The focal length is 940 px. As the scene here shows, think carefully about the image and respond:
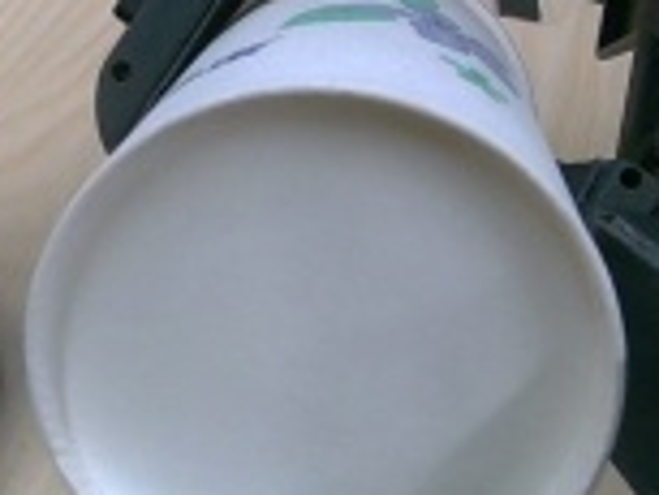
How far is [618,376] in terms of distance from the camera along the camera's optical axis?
3.51 inches

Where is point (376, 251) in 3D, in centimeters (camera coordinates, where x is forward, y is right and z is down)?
(8.5, 0.4, 0.0)

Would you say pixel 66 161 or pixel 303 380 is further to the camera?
pixel 66 161

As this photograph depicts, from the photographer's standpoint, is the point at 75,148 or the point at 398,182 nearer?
the point at 398,182

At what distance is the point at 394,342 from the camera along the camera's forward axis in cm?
8.8

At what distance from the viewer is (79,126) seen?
13.63 inches

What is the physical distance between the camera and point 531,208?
0.275 feet

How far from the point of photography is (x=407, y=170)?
0.083 metres

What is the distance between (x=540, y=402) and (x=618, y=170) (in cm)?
5.7

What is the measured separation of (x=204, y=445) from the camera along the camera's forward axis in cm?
9.1

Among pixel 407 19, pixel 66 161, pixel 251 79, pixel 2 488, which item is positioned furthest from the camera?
pixel 66 161

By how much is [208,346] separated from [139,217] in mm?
14

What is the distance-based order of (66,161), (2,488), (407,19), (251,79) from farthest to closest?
(66,161) → (2,488) → (407,19) → (251,79)

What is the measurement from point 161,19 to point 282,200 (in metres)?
0.058

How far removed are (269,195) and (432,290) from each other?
0.056 ft

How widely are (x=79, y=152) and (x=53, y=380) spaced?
260 mm

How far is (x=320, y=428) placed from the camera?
0.298 ft

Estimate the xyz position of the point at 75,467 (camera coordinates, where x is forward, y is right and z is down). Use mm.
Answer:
(91, -25, 22)

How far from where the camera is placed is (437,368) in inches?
3.51

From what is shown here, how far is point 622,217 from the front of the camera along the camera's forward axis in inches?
3.73

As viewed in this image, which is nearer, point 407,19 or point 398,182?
point 398,182

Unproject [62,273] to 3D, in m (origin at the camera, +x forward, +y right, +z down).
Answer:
(0.085, -0.025, 0.002)
